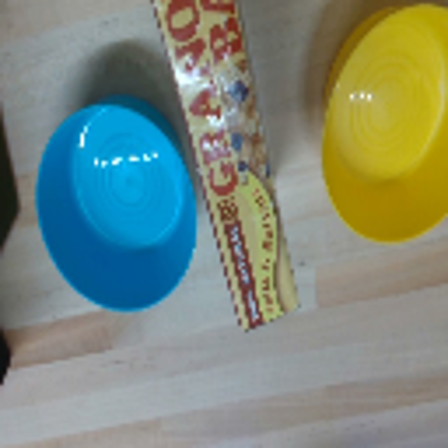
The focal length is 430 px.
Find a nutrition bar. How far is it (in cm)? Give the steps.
Location: (229, 159)
Edges: (202, 164), (263, 148)
Apparent span = sqrt((263 - 202)^2 + (164 - 148)^2) = 63 px
True span: about 3.2 cm
Distance = focal length * true span / apparent span = 430 * 3.2 / 63 = 21.8 cm
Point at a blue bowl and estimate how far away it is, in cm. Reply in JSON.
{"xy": [113, 204], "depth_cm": 36.9}
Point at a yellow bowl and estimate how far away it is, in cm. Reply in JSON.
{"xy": [390, 113], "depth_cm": 34.6}
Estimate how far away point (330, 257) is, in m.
0.39
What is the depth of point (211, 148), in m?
0.22
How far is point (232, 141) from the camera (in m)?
0.22
